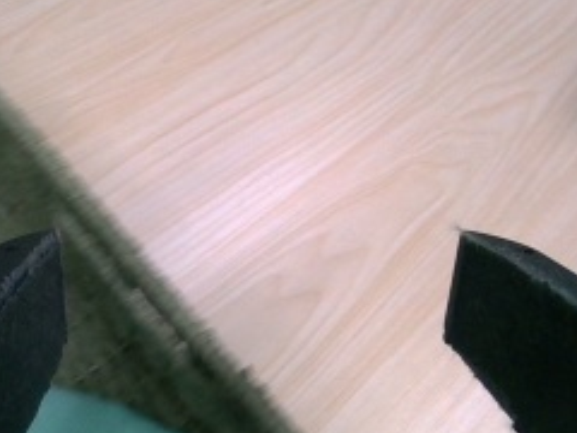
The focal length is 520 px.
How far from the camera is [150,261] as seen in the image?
27.5cm

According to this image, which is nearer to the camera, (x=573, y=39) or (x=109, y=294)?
(x=109, y=294)

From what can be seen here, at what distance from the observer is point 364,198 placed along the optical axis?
1.072ft

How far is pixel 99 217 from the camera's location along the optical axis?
15.0 centimetres

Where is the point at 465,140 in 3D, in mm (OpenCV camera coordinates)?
(116, -50, 370)

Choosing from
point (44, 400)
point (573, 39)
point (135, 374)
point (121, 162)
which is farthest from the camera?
point (573, 39)

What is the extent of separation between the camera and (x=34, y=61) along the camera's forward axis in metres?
0.328

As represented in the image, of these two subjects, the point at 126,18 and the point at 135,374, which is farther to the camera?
the point at 126,18

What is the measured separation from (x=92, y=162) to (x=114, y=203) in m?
0.032

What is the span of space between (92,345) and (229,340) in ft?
0.224

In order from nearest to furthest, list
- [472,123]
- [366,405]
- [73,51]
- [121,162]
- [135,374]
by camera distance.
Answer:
[135,374] < [366,405] < [121,162] < [73,51] < [472,123]

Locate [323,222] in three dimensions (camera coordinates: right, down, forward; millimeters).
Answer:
(19, 4, 311)

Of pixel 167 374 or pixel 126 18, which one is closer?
pixel 167 374

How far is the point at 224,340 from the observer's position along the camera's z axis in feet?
0.862

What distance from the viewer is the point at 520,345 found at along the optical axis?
0.084 m

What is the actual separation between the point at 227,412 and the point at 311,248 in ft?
0.488

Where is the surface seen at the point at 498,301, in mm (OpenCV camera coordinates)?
(33, 14, 89)

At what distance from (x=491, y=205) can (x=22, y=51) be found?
32.0 centimetres

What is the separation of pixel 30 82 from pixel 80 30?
59 mm

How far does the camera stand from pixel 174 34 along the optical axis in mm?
366

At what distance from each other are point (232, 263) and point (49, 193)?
0.417 ft

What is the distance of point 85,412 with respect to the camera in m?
0.205

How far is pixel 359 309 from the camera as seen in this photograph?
0.947ft
